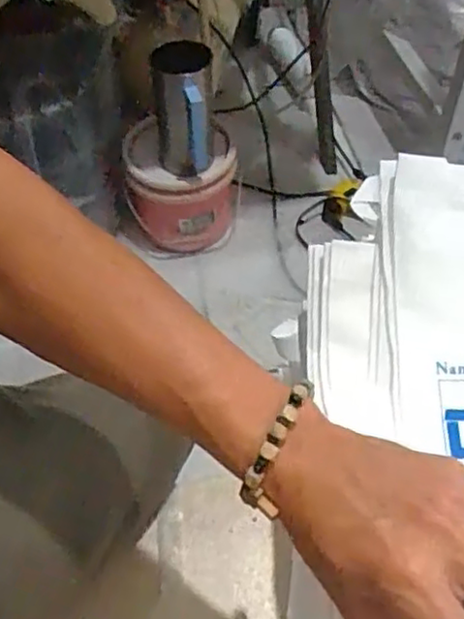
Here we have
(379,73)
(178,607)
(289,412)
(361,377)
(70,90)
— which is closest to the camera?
(289,412)

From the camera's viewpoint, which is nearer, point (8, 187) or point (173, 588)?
point (8, 187)

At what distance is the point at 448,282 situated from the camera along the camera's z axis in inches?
18.76

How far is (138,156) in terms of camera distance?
1.140 m

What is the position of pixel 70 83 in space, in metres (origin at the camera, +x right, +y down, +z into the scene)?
(-0.257, -0.357, 0.998)

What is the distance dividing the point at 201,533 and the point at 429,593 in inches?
13.23

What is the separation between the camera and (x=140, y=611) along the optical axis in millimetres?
567

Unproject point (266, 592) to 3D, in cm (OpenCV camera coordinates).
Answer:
(2.8, 22.7, 57.5)

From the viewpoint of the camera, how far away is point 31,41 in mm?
885

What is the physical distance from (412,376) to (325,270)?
101 mm

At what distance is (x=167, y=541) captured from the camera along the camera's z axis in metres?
0.594

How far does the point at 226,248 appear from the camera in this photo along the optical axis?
1301 mm

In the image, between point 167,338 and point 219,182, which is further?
point 219,182

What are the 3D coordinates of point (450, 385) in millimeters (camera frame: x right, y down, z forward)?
(149, 50, 462)

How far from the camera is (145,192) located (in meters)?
1.183

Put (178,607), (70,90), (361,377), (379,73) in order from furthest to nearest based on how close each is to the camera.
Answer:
(379,73) > (70,90) > (178,607) > (361,377)

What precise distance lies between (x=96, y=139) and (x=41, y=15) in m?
0.306

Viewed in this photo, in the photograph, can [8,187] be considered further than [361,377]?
No

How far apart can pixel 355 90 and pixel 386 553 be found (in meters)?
1.389

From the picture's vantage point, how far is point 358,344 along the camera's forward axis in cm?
49.3

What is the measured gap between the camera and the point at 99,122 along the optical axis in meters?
1.109

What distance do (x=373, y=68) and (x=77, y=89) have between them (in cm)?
75.6

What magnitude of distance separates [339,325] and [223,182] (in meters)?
0.702
